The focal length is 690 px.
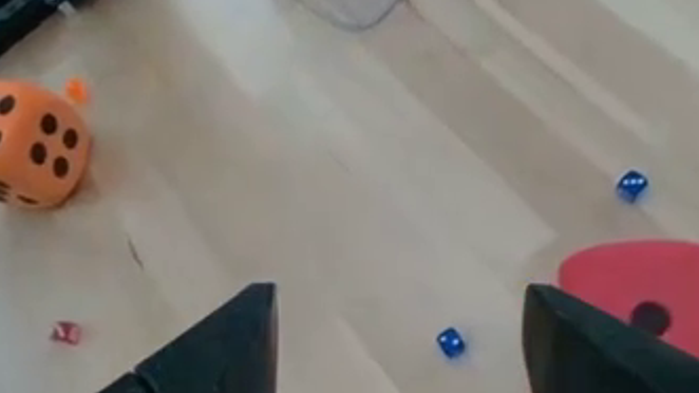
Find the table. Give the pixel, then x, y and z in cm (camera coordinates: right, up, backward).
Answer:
[402, 309], at (3.4, -7.3, -44.5)

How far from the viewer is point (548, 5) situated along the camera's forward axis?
0.502 meters

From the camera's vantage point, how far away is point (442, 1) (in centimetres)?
53.1

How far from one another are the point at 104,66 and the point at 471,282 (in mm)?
383

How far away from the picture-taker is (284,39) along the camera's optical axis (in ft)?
1.843

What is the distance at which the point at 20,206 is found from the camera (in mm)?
570

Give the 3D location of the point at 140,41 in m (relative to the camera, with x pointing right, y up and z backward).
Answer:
(-0.187, 0.139, -0.610)

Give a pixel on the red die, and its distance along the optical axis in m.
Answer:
(655, 303), 0.324 m

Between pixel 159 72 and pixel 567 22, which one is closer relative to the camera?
pixel 567 22

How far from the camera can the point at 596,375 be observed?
8.2 cm

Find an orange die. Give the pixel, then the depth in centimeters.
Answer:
(11, 142), 49.9 centimeters

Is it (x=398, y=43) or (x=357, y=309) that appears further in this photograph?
(x=398, y=43)

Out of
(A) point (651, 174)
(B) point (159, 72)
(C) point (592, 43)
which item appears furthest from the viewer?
(B) point (159, 72)

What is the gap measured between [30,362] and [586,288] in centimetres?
40.3

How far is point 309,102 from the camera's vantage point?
530mm

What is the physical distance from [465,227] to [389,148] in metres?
0.082

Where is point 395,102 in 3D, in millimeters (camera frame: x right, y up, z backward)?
(34, 69, -507)

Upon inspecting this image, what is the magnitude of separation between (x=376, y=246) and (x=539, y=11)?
21.0cm

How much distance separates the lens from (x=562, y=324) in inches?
3.58

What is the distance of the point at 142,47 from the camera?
23.85 inches
